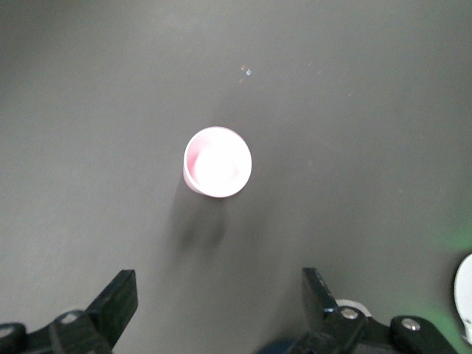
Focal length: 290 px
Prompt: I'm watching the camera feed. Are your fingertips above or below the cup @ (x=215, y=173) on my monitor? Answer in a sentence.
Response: The fingertips appear below the cup @ (x=215, y=173) in the camera image.

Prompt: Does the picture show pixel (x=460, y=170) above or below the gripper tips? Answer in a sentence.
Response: Pixel (x=460, y=170) appears above the gripper tips in the picture.

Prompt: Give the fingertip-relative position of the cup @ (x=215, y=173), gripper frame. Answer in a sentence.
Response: Along the gripper's own axes, the cup @ (x=215, y=173) is offset from the fingertips by 1.8 centimetres left, 5.3 centimetres up and 20.0 centimetres forward.

